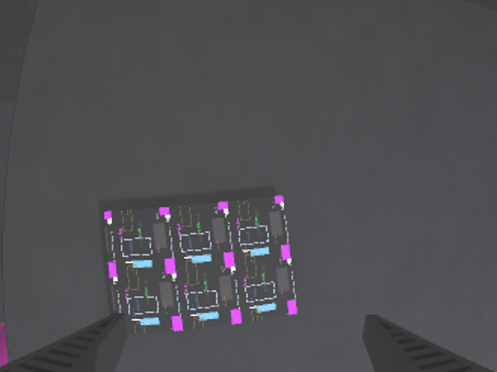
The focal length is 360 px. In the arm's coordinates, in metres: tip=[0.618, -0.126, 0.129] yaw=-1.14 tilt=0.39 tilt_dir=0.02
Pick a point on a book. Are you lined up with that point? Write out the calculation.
Book: at (200, 265)
Where the gripper would land: (208, 276)
Error right in the picture ~ -0.008 m
Error up in the picture ~ 0.011 m
Picture right, in the arm's axes = (cos(yaw), sin(yaw)) = (cos(-1.14), sin(-1.14)) = (0.418, -0.909)
Picture up, in the arm's axes = (-sin(yaw), cos(yaw)) = (0.909, 0.418)
Move = error right * picture right + error up * picture up = -0.008 * (0.418, -0.909) + 0.011 * (0.909, 0.418) = (0.007, 0.012) m
Goal = tip + move = (0.618, -0.126) + (0.007, 0.012) = (0.625, -0.114) m
Distance to move = sqrt(0.007**2 + 0.012**2) = 0.014 m
Lined up (within 0.02 m)? 0.014 < 0.02, so yes
